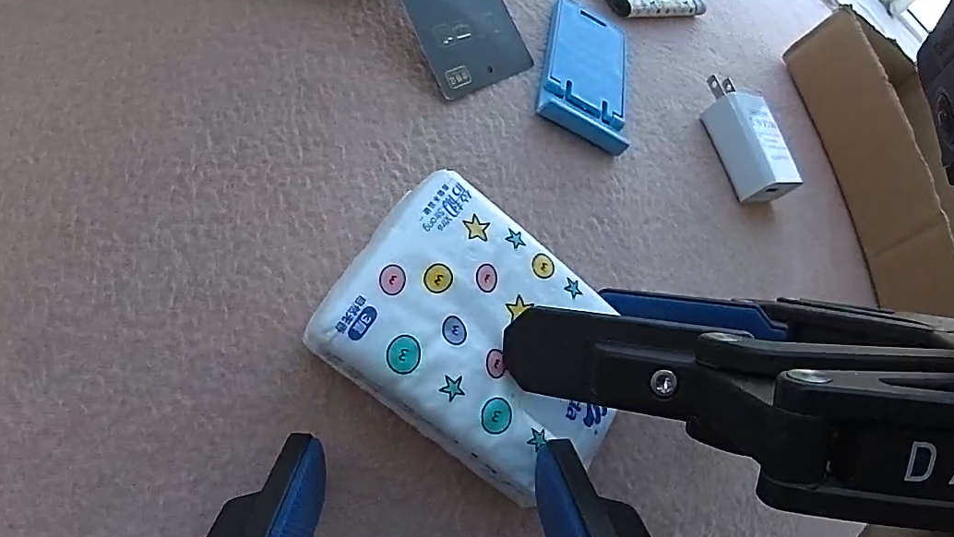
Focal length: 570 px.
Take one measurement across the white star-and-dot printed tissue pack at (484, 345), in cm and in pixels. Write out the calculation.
Physical span ≈ 5.4 cm
Edges: (419, 431), (555, 254)
Span in the image = sqrt((555 - 419)^2 + (431 - 254)^2) = 223 px
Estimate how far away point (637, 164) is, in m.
0.205
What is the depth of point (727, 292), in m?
0.203
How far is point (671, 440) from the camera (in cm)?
17.0
